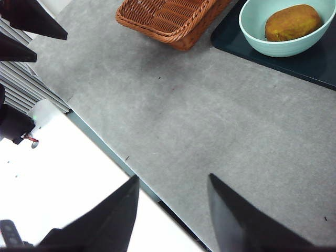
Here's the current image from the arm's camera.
Q1. From what the wrist cam shows, up or down to be dead-on the yellow-brown fruit near x=293, y=22?
A1. Up

Q2. Need the left-right offset of the yellow-brown fruit near x=293, y=22 wrt the fingertips. Use mm.
A2. 162 mm to the right

Q3. Depth to the yellow-brown fruit near x=293, y=22, please. Use mm.
A3. 318 mm

